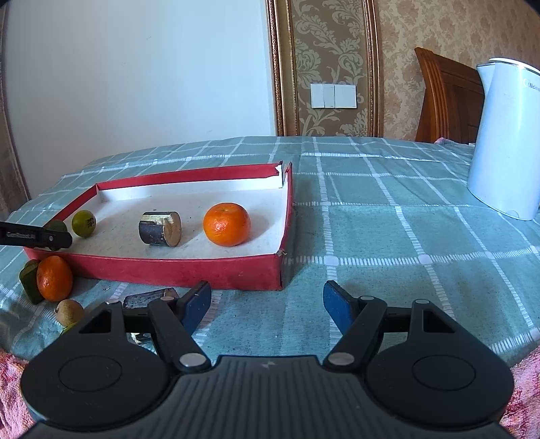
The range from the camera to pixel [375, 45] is 27.3 inches.
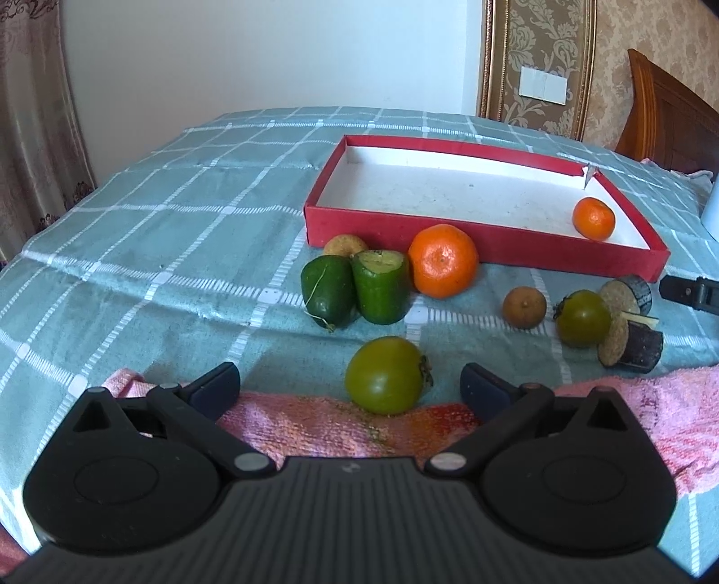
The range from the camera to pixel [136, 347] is 6.6 inches.
